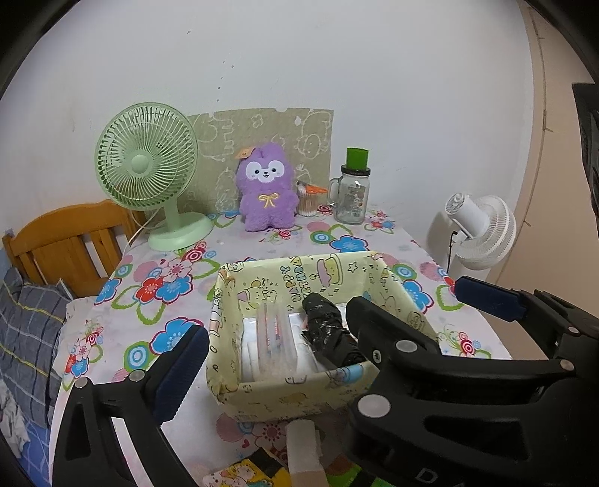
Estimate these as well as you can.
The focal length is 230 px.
### Work out whether the point at (307, 175) or the point at (311, 299) is the more distant one.
point at (307, 175)

### Compute the depth of the point at (315, 340) in camera coordinates. Report lengths in mm. A rough figure will do. Digits only.
232

### Say how far the point at (307, 175) is from the point at (362, 252). Report lengths in mm. A rough figure will do. Digits only.
408

### which of the point at (120, 302) and the point at (326, 387) does the camera see from farther away
point at (120, 302)

### Depth to the point at (293, 409), please. Report lengths in mm. A rough figure will do. Digits only.
173

